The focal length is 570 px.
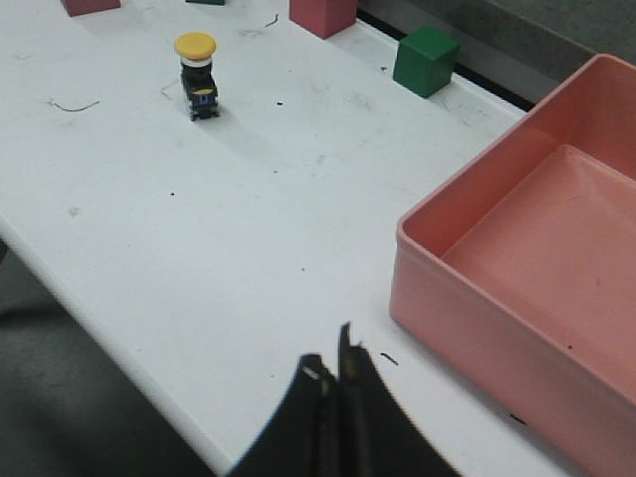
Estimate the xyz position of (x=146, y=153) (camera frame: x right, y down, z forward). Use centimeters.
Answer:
(-16.2, -8.0, 54.5)

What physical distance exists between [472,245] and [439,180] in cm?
8.4

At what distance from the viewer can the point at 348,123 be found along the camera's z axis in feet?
1.95

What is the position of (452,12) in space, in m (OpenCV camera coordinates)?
(0.143, -0.242, 0.613)

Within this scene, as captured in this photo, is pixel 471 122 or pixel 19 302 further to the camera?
pixel 19 302

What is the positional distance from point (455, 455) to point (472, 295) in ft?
0.38

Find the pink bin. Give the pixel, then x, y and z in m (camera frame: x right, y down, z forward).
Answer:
[514, 324], at (0.117, 0.051, 0.338)

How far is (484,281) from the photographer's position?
0.47m

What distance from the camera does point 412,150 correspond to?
574mm

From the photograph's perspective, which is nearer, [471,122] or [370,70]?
[471,122]

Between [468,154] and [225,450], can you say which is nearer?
[225,450]

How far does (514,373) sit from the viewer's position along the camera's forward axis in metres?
0.37

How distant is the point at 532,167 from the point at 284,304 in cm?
27.7

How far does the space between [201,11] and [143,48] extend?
100 mm

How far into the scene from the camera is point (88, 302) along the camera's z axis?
1.446 feet

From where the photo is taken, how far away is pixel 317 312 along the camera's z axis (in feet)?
1.47

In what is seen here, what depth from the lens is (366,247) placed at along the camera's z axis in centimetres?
49.3

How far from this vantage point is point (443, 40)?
1.990ft
